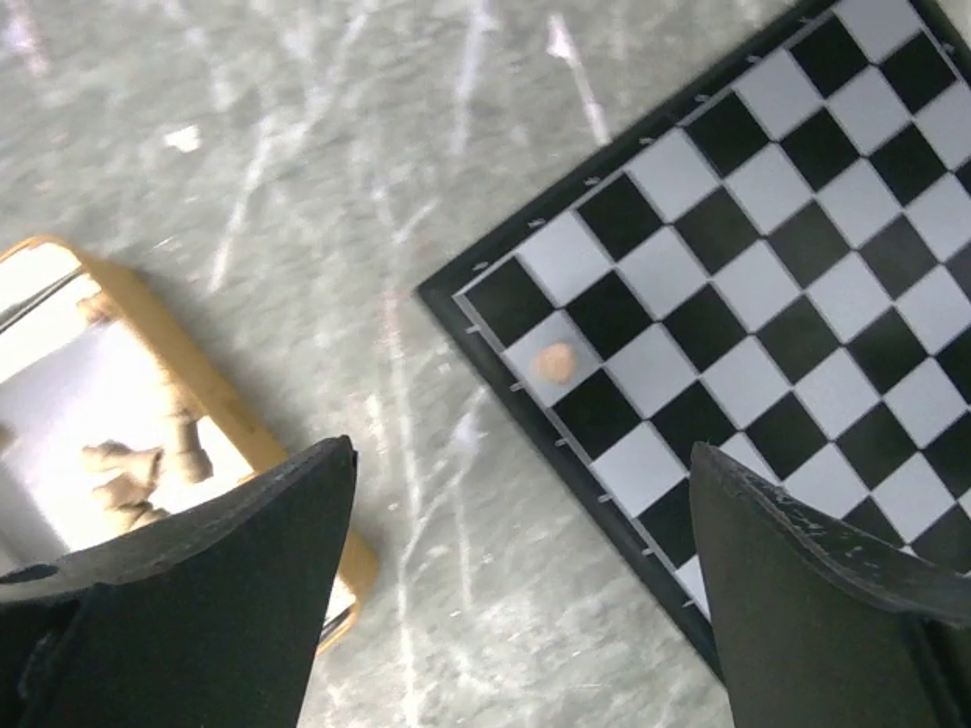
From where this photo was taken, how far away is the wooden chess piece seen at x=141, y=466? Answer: 282 mm.
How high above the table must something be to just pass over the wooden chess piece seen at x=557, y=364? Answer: 17 mm.
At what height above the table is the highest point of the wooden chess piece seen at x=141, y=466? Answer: 18 mm.
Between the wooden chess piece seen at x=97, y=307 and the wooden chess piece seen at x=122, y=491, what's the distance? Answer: 79 mm.
